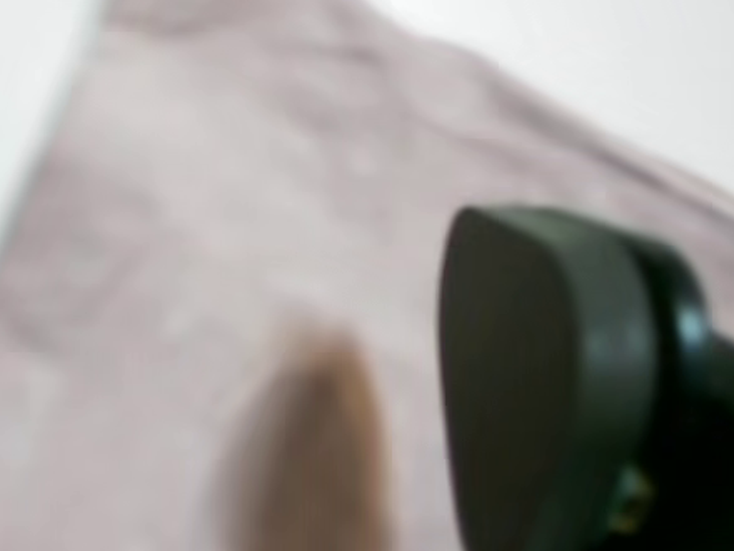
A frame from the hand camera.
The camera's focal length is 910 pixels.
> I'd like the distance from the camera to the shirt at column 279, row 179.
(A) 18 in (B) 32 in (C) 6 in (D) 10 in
(C) 6 in
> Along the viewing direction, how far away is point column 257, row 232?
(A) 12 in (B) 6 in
(B) 6 in
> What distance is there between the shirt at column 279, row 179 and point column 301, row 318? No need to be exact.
1 in.
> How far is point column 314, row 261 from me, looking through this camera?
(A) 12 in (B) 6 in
(B) 6 in
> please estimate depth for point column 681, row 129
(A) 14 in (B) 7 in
(B) 7 in
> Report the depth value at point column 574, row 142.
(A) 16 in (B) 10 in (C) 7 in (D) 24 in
(C) 7 in
